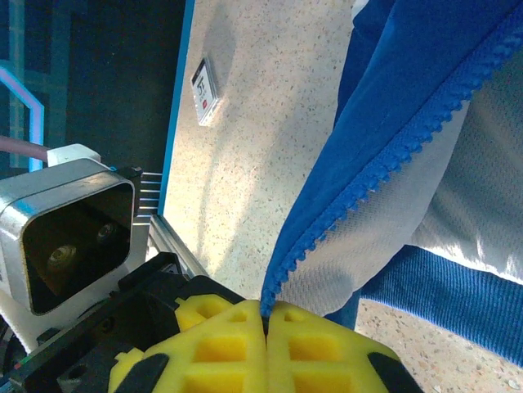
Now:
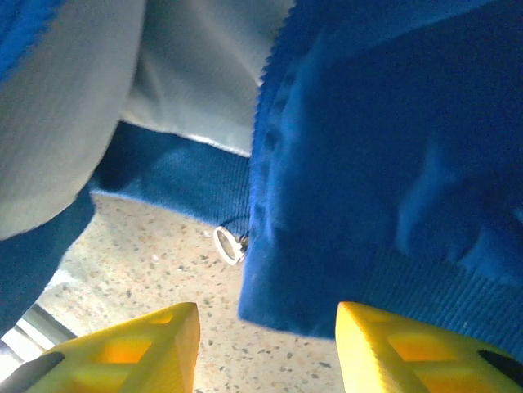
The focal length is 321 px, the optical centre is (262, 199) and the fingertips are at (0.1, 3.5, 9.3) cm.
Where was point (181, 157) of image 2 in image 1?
[491, 294]
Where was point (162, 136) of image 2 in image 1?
[470, 271]
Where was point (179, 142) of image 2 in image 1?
[491, 280]
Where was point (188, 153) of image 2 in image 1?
[498, 292]
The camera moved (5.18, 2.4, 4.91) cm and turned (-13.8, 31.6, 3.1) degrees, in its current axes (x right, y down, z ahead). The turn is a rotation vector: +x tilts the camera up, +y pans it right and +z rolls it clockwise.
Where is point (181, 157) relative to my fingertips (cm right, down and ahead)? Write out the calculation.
Match in image 1: (491, 294)
Lens distortion: small
Without the rotation = (491, 294) rotated by (13.8, -31.6, -3.1) degrees = (282, 197)
Shift in x = 282 - 181 = 101 px
Pixels from centre = 282 - 262 = 20 px
Depth = (focal length * move right - pixels from centre * move ahead) / shift = (321 * 5.18 - 20 * 4.91) / 101 = (1662.78 - 98.2) / 101 = 1564.58 / 101 = 15.5 cm
Right of the camera = (x - centre x) * depth / focal length = (181 - 262) * 15.5 / 321 = -3.9 cm
Down from the camera = (y - centre y) * depth / focal length = (157 - 199) * 15.5 / 321 = -2.0 cm
Offset = (right, down, depth) - fingertips = (-3.9, -2.0, 15.5) - (0.1, 3.5, 9.3) = (-4.0, -5.5, 6.2) cm
Is that point where the fingertips would close? no
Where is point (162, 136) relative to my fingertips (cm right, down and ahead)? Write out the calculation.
Match in image 1: (470, 271)
Lens distortion: small
Without the rotation = (470, 271) rotated by (13.8, -31.6, -3.1) degrees = (268, 181)
Shift in x = 268 - 162 = 106 px
Pixels from centre = 268 - 262 = 6 px
Depth = (focal length * move right - pixels from centre * move ahead) / shift = (321 * 5.18 - 6 * 4.91) / 106 = (1662.78 - 29.46) / 106 = 1633.32 / 106 = 15.4 cm
Right of the camera = (x - centre x) * depth / focal length = (162 - 262) * 15.4 / 321 = -4.8 cm
Down from the camera = (y - centre y) * depth / focal length = (136 - 199) * 15.4 / 321 = -3.0 cm
Offset = (right, down, depth) - fingertips = (-4.8, -3.0, 15.4) - (0.1, 3.5, 9.3) = (-4.9, -6.5, 6.1) cm
Is that point where the fingertips would close? no
